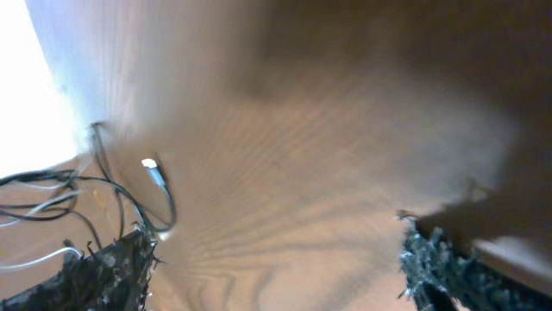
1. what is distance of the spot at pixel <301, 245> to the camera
14.7 cm.
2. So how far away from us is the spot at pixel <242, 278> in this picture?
23.2 cm.
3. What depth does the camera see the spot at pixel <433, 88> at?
7.1 cm.
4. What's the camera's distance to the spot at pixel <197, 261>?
31.6 cm.
